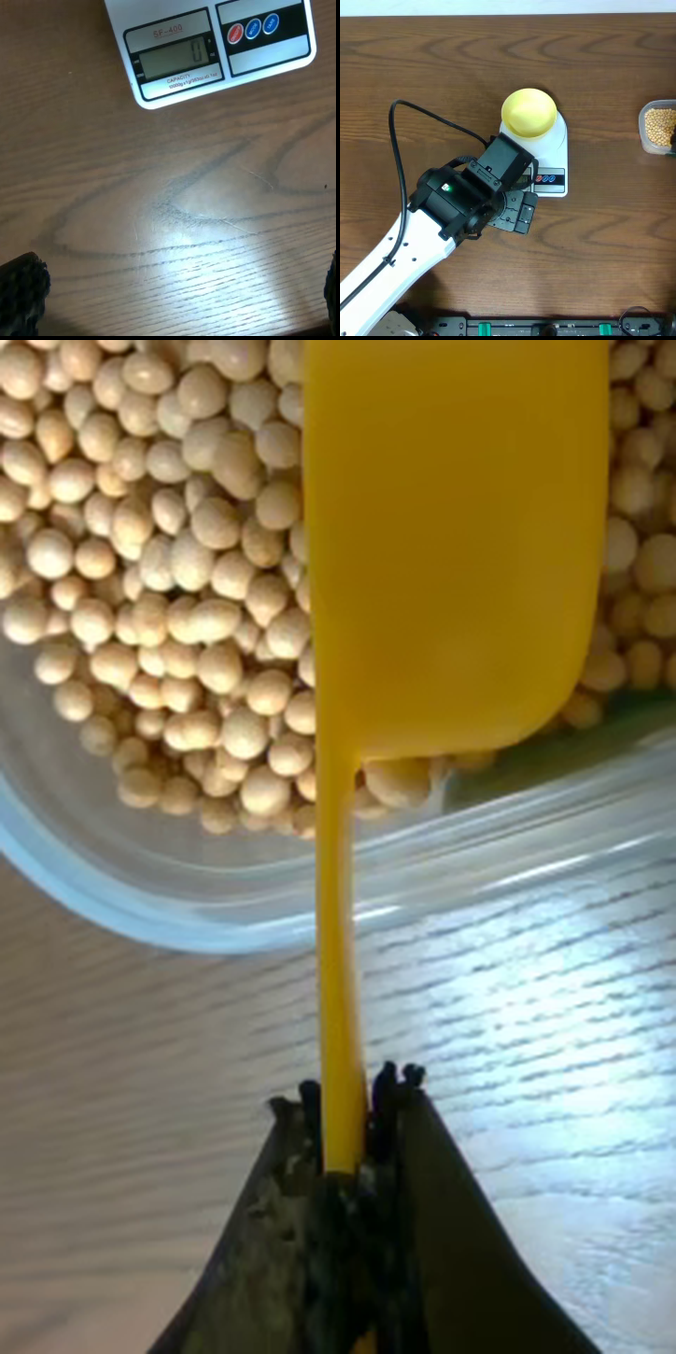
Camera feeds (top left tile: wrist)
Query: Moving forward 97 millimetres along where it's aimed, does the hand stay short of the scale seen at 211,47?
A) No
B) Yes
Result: B)
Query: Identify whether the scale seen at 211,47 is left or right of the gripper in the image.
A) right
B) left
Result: A)
